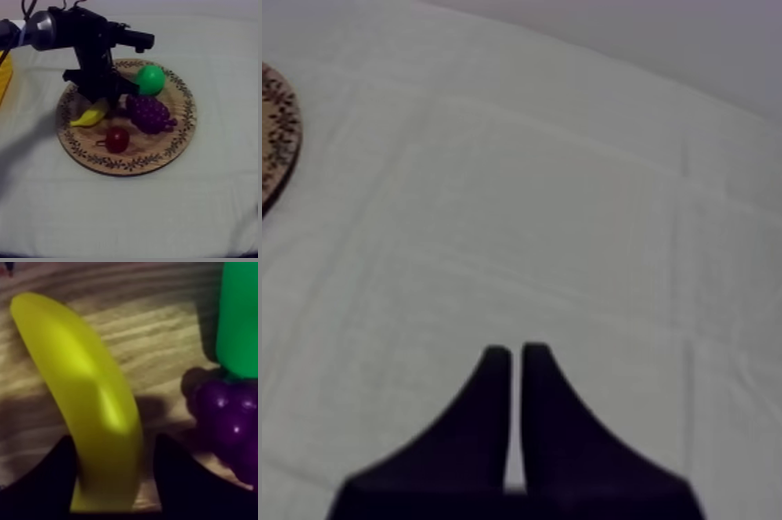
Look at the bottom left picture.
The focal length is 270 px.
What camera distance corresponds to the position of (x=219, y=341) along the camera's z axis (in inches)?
4.76

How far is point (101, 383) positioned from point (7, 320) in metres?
0.064

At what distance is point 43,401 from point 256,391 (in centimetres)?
11.4

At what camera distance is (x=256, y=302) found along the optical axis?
0.093m

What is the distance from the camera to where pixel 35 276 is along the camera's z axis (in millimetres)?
116

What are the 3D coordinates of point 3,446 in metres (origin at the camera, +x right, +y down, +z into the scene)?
(-0.075, 0.034, 0.144)

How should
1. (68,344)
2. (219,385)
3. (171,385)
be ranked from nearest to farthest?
(68,344) → (219,385) → (171,385)

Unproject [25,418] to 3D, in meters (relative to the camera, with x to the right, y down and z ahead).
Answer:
(-0.059, 0.015, 0.142)

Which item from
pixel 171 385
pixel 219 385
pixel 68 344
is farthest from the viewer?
pixel 171 385

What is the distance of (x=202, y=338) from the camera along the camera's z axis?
5.54 inches

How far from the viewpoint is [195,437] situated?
0.159 m

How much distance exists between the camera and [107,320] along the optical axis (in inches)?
5.22

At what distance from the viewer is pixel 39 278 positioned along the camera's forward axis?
116mm

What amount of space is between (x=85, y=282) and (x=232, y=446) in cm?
11.0

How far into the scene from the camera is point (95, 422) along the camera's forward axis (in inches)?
4.16

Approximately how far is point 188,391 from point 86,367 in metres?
0.072

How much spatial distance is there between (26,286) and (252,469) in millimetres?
145

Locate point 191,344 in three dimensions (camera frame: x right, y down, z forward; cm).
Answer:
(3.4, -2.6, 14.1)

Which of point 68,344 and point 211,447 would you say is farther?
point 211,447

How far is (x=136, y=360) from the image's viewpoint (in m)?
0.142

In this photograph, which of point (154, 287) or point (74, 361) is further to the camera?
point (154, 287)

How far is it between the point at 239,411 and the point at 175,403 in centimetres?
4.1

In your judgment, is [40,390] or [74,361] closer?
[74,361]
